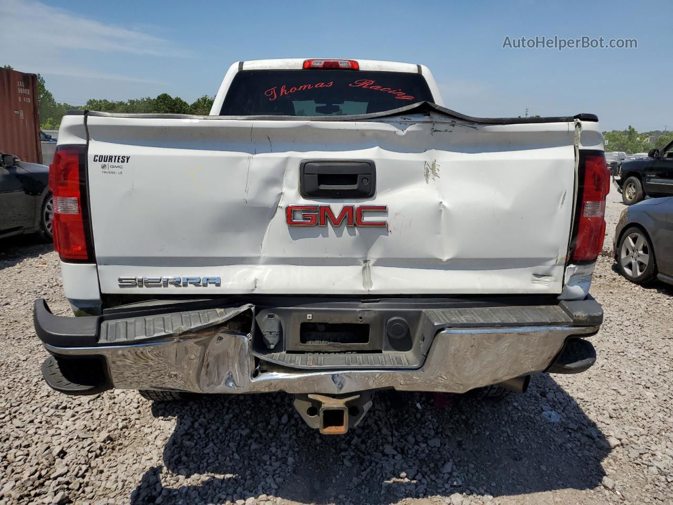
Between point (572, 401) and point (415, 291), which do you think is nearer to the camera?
point (415, 291)

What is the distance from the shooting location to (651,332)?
4.70 meters

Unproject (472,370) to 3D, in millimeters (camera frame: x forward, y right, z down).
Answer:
(2156, 607, 525)

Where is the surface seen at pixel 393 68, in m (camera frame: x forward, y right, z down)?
(4.04, 0.47, -1.53)

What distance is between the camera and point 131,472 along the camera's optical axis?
259 centimetres

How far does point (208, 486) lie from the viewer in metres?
2.50

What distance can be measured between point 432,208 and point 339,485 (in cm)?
152

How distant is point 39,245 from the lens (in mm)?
7980

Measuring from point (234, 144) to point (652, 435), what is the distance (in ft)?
10.00

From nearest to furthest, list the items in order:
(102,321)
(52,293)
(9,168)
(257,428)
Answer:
(102,321) → (257,428) → (52,293) → (9,168)

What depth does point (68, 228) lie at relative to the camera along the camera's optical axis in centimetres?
212

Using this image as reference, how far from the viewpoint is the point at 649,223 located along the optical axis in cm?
581

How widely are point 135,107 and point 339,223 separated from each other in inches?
2389

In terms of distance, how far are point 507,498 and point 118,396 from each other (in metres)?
2.55

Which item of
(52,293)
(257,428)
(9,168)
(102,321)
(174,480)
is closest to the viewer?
(102,321)

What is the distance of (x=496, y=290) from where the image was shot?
231 centimetres

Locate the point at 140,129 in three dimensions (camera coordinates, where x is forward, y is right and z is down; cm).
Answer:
(210, -85, -53)

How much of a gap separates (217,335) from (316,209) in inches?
27.6

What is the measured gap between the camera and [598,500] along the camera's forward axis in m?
2.47

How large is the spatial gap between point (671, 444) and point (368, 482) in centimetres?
190

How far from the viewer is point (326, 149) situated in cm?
219

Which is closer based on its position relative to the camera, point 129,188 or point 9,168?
point 129,188

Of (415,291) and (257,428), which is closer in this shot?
(415,291)
